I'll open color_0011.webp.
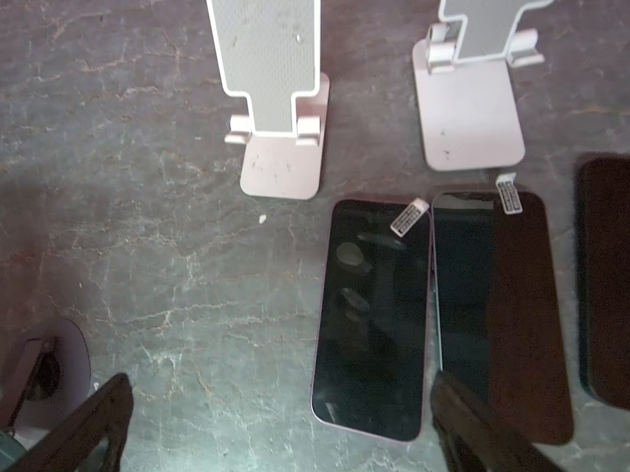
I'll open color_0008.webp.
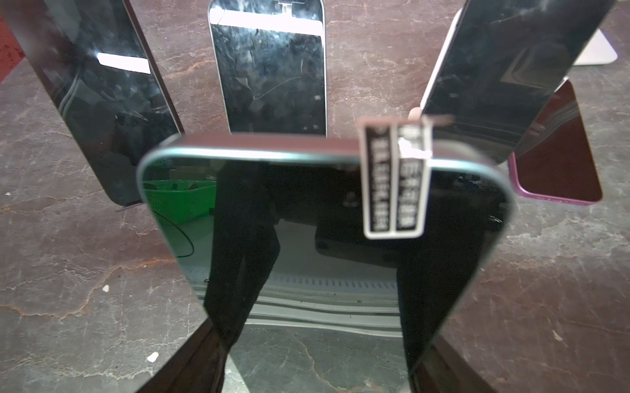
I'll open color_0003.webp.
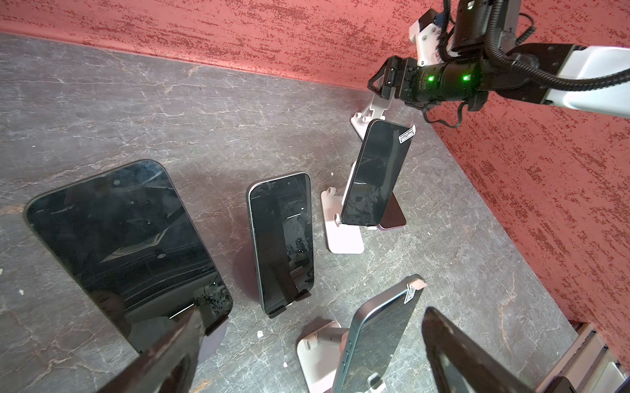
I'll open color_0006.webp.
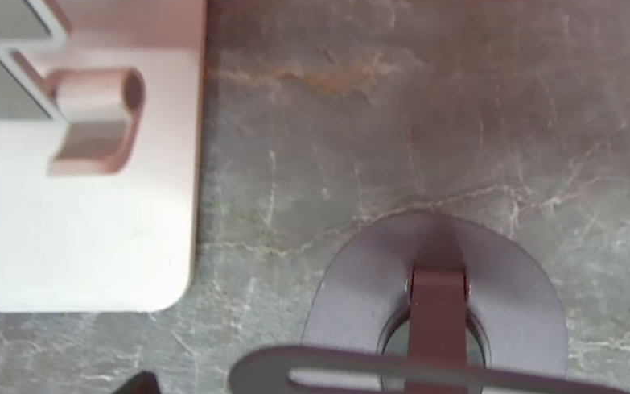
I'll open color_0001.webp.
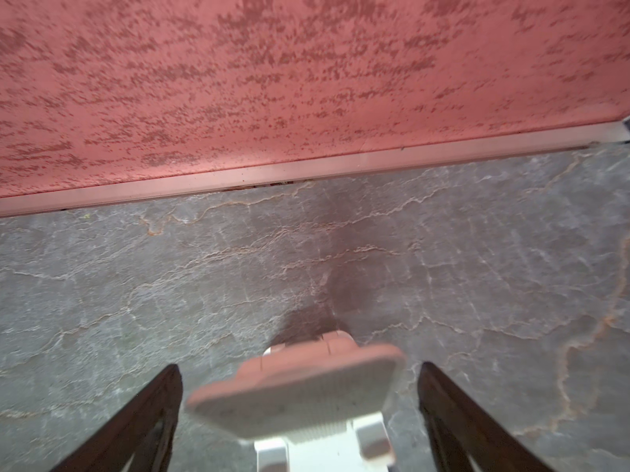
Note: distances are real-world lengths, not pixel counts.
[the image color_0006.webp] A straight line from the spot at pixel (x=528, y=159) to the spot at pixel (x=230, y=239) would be 10cm long.
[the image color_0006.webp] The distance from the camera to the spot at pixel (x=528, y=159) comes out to 17cm.
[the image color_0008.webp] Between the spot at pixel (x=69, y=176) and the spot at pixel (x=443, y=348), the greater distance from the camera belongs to the spot at pixel (x=69, y=176).
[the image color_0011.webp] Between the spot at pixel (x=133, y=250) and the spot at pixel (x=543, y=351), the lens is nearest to the spot at pixel (x=543, y=351).
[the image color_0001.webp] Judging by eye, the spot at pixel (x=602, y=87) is 24cm from the camera.
